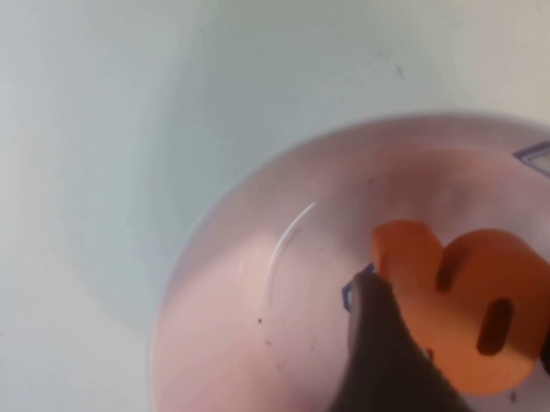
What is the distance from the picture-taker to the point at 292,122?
0.15m

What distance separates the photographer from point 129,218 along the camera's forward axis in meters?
0.17

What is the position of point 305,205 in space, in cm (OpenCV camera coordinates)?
(1.1, -0.2, 15.8)

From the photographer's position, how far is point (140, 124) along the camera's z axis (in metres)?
0.16

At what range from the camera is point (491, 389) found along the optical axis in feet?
0.41

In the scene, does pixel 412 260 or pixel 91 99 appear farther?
pixel 91 99

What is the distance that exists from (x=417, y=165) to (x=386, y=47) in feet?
0.11

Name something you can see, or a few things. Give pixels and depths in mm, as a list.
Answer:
- pink bowl [250,258]: 160 mm

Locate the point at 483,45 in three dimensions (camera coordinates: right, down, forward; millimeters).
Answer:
(58, -45, 141)

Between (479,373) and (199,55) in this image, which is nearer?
(479,373)

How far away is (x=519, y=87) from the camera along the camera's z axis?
5.54 inches

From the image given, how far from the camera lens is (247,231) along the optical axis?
0.16 meters

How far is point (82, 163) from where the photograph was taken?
17.0 centimetres

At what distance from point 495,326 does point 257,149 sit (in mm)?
80

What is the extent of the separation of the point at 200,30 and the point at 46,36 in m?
0.05

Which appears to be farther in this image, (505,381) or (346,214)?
(346,214)

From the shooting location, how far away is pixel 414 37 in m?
0.14
